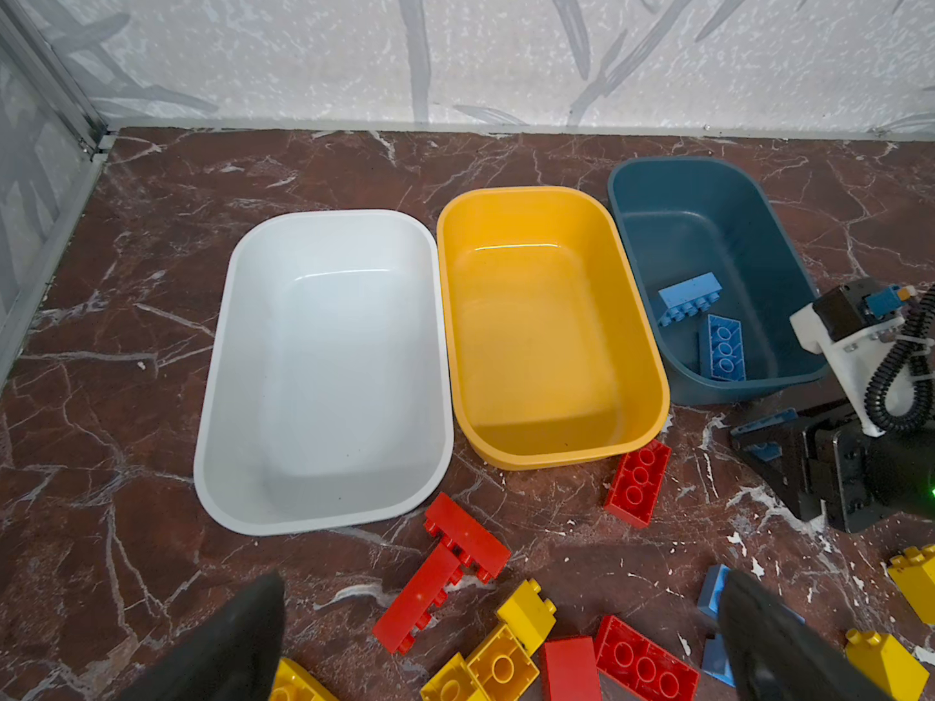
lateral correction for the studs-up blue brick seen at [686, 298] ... Right.
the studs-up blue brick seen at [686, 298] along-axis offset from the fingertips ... 32.3 cm.
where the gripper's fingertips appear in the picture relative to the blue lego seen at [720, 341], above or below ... Below.
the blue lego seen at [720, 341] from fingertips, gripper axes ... Right 20.9 cm; down 8.6 cm; forward 30.2 cm.
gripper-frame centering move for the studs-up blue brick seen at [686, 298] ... Right 17.9 cm; down 5.4 cm.
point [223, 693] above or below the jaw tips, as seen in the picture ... Below.
